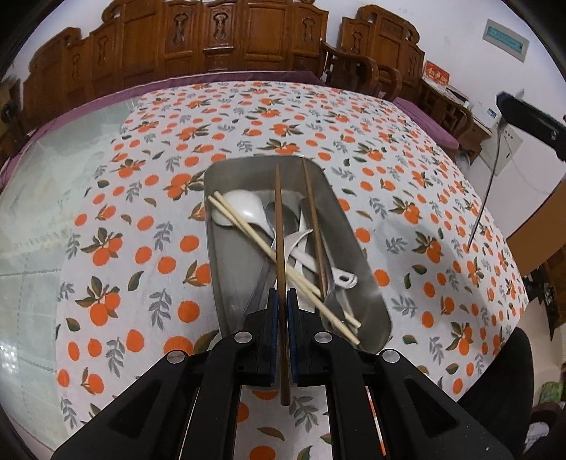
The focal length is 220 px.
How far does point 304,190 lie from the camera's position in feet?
0.849

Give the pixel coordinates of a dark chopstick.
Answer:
[279, 226]

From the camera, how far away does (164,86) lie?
72.2cm

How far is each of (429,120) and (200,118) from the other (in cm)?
126.4

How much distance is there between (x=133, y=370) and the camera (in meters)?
0.134

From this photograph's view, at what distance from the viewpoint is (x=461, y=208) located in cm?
33.6

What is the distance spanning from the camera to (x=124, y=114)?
0.354 metres

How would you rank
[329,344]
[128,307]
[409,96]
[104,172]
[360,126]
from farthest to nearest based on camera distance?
[409,96], [360,126], [104,172], [128,307], [329,344]

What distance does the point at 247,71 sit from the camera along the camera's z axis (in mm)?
872

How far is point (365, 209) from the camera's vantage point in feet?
0.904

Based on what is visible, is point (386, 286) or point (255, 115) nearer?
point (386, 286)

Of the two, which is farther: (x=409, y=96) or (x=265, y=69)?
(x=409, y=96)

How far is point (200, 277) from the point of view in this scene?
0.638 ft

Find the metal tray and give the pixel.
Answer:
(354, 248)

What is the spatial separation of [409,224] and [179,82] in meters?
1.102

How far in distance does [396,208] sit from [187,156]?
0.317m

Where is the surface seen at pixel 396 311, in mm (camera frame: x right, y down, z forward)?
(123, 77, 203)

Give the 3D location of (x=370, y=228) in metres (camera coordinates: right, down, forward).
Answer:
(0.111, -0.015, 0.259)

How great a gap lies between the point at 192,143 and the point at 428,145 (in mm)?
586
